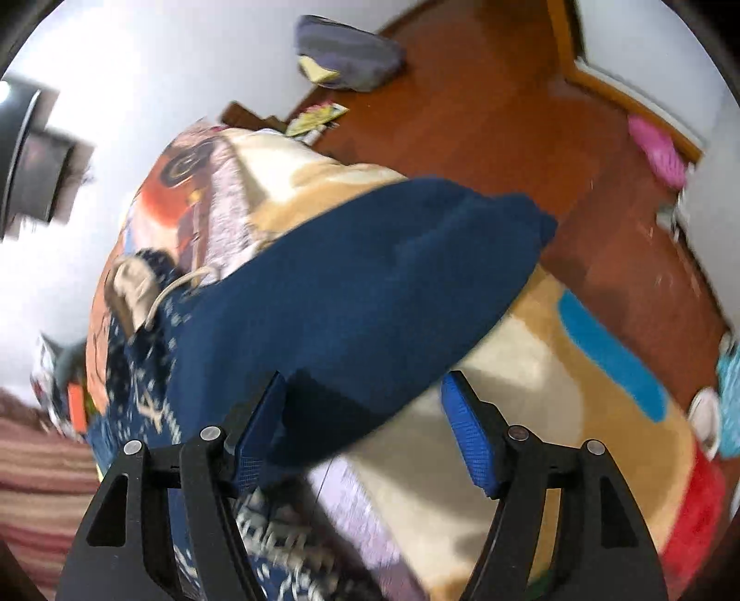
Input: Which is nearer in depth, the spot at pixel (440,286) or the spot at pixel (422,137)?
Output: the spot at pixel (440,286)
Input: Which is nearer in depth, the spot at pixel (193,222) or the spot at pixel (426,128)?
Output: the spot at pixel (193,222)
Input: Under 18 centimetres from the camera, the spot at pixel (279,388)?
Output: yes
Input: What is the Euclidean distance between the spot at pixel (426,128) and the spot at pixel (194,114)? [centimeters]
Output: 97.3 centimetres
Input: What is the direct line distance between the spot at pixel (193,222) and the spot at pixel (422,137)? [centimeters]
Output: 73.6 centimetres
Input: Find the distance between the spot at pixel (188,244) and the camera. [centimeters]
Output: 34.8 centimetres
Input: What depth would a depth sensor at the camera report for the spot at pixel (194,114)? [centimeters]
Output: 87.0 centimetres
